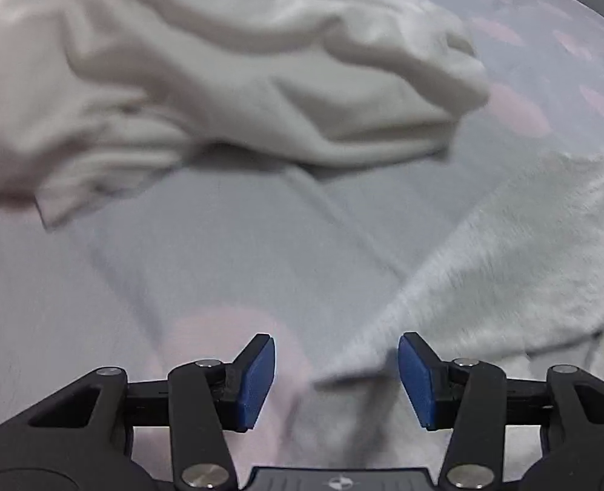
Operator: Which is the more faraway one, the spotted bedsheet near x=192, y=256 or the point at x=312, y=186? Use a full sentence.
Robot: Of the spotted bedsheet near x=192, y=256 and the point at x=312, y=186, the one farther from the camera is the point at x=312, y=186.
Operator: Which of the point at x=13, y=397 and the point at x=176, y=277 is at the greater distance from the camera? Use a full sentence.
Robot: Comparing how far the point at x=13, y=397 and the point at x=176, y=277 are from the camera, the farther is the point at x=176, y=277.
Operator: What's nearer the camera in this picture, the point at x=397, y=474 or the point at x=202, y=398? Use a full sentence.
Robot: In the comparison between the point at x=397, y=474 and the point at x=202, y=398, the closer to the camera is the point at x=397, y=474.
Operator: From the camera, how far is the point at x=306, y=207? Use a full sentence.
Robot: Seen from the camera, the point at x=306, y=207 lies at a depth of 23.0 cm.
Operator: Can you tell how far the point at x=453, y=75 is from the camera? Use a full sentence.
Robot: The camera sees the point at x=453, y=75 at a depth of 24.2 cm.
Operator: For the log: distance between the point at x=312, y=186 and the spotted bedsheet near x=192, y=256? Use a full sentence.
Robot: The Euclidean distance from the point at x=312, y=186 to the spotted bedsheet near x=192, y=256 measures 7.7 cm.
